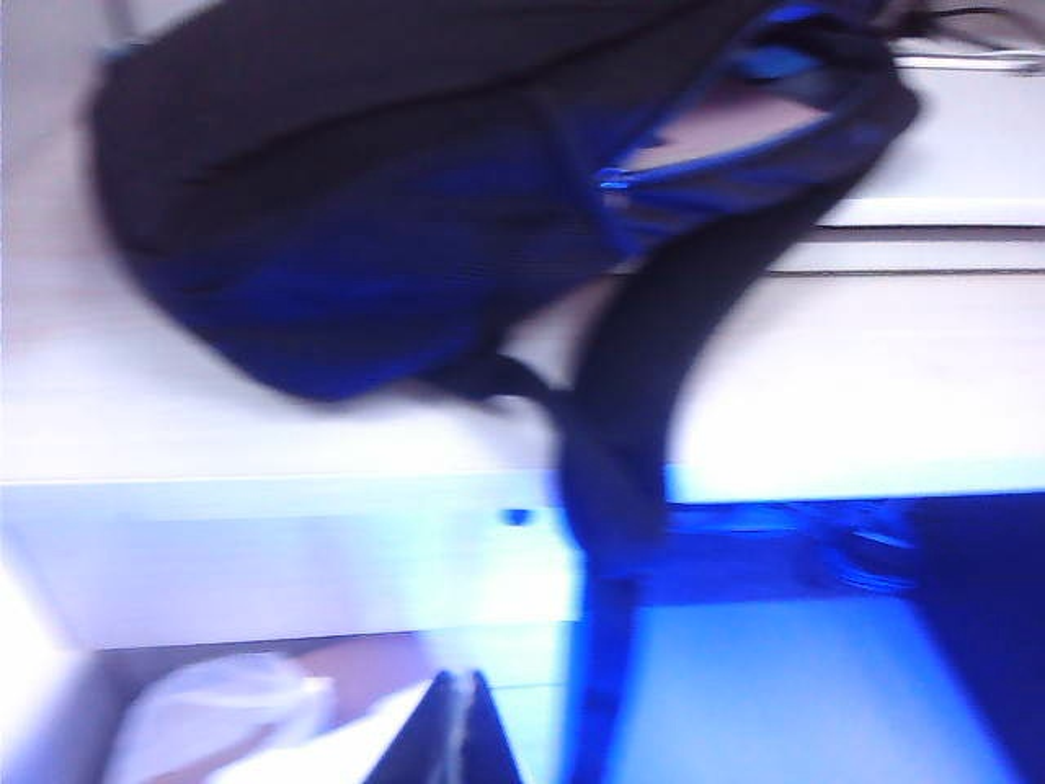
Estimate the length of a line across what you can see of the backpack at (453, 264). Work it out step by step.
True span ≈ 34.1 cm
Edge pixels: (97, 95), (683, 373)
Span in the image = √((683 − 97)² + (373 − 95)²) = 649 px
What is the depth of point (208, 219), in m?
0.286
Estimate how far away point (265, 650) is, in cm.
58.5
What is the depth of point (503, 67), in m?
0.342
